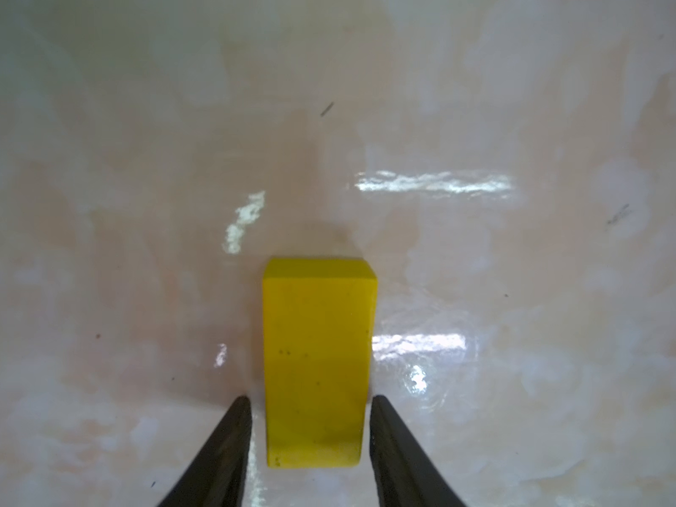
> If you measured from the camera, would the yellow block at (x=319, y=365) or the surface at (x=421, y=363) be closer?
The yellow block at (x=319, y=365) is nearer.
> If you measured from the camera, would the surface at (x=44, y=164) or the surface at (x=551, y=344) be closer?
The surface at (x=44, y=164) is nearer.
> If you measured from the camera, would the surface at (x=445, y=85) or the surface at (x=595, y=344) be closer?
The surface at (x=445, y=85) is nearer.
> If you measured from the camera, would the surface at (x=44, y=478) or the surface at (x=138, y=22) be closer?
The surface at (x=138, y=22) is nearer.
